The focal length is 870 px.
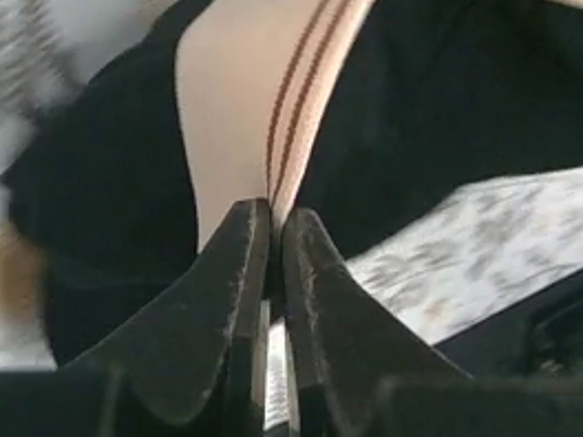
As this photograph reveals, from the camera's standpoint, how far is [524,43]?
0.309 m

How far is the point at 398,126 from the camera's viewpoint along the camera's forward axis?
0.337 m

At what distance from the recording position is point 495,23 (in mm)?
307

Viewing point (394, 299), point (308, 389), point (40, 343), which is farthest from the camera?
point (394, 299)

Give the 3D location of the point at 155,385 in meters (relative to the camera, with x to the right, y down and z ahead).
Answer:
(-0.012, 0.014, 0.076)

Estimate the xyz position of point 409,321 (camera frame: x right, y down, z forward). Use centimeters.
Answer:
(6.0, 5.1, 45.0)

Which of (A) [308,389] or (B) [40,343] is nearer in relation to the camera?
(A) [308,389]

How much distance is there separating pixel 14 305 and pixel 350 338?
23.1cm

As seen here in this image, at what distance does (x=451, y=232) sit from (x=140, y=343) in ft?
1.232

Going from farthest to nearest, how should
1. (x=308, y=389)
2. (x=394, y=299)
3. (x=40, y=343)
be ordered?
(x=394, y=299) → (x=40, y=343) → (x=308, y=389)

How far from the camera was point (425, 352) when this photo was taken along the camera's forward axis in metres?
0.084

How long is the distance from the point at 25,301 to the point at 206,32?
0.156m

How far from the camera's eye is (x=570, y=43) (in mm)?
302

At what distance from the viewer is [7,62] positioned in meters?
0.267

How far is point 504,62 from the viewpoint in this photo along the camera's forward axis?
0.317 meters

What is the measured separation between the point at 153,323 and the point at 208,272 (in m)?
0.018

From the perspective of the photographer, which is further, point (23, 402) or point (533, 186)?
point (533, 186)

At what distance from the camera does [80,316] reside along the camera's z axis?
0.298 metres

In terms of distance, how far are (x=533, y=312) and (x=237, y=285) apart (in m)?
0.455

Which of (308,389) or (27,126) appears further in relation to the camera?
(27,126)

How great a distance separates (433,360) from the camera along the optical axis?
84mm

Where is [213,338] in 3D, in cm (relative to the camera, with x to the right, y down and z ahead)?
(-0.8, 1.2, 8.9)
